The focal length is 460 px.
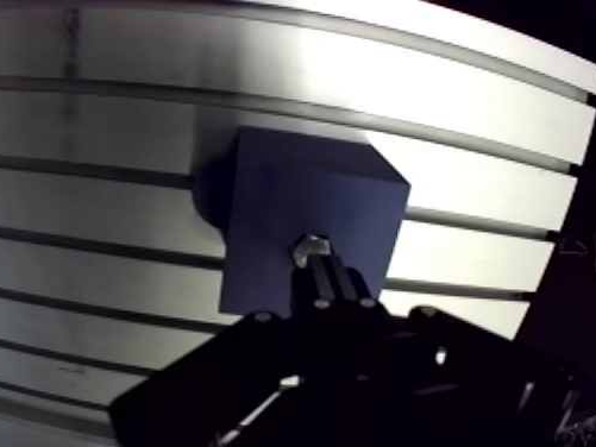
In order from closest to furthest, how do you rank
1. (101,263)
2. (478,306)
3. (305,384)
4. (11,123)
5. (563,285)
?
(305,384)
(11,123)
(101,263)
(478,306)
(563,285)

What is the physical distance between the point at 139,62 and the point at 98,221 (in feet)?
0.327

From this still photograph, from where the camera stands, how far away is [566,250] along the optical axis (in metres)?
1.465

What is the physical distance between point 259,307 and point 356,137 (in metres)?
0.109

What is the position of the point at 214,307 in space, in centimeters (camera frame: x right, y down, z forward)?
(-5.3, 5.4, 28.9)

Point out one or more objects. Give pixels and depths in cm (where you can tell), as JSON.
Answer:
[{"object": "blue block", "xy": [306, 220], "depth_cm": 19.2}, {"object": "metal bolt", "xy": [312, 250]}]

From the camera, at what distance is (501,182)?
271 mm

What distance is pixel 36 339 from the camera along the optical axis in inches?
11.40

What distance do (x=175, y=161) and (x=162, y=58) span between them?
0.058 metres

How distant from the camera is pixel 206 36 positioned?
0.221 meters

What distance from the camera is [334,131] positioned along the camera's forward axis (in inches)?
9.79

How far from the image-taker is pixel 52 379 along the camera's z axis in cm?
30.6

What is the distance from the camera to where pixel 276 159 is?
0.620ft

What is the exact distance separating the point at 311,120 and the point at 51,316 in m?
0.220

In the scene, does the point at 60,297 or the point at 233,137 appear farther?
the point at 60,297

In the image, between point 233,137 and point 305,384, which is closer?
point 305,384

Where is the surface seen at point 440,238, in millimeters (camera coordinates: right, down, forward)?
(92, 9, 283)

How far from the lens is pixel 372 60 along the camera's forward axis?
0.234 meters
